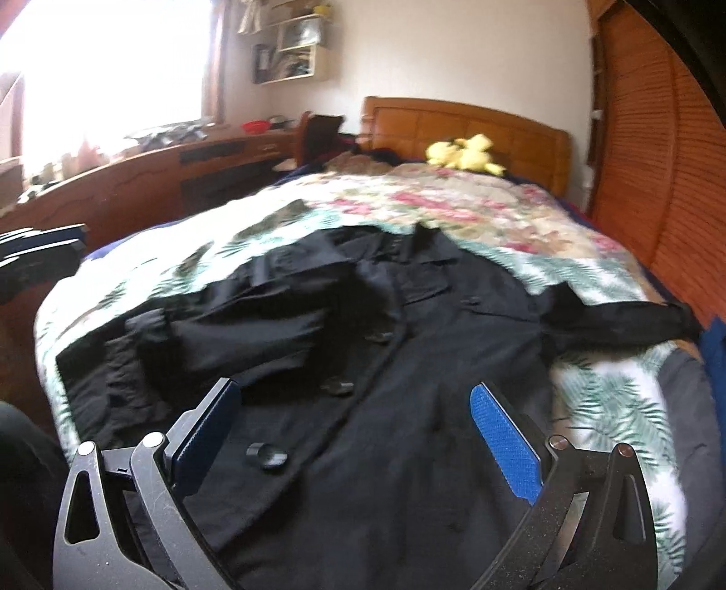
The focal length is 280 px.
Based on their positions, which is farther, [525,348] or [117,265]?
[117,265]

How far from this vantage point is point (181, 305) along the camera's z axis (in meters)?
0.30

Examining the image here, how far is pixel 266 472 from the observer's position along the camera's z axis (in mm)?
157

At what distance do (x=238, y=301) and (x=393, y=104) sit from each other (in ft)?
6.17

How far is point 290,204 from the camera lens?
683 mm

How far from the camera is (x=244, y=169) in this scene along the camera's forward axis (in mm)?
1424

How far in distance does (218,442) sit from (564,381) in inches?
13.66

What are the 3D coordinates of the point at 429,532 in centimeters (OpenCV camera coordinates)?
(4.5, 14.0, 12.2)

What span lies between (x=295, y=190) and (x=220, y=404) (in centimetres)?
101.4

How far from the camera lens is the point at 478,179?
1.28 m

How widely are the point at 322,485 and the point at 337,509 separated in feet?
0.07

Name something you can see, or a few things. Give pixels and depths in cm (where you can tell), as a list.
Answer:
- coat (409, 364): 27.2 cm
- bedspread (453, 205): 94.7 cm
- headboard (453, 123): 144.5 cm
- wardrobe (657, 158)
- button (267, 453): 17.0 cm
- yellow soft toy (463, 151): 137.9 cm

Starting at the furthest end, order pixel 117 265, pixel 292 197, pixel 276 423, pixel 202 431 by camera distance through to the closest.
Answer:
pixel 292 197 → pixel 117 265 → pixel 276 423 → pixel 202 431

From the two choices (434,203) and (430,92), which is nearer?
(434,203)

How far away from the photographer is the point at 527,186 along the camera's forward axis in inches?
49.86

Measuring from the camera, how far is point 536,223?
80.1cm

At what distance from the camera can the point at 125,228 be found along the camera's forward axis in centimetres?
85.4

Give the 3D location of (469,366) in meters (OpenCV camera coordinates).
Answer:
(0.116, 0.066, 0.260)
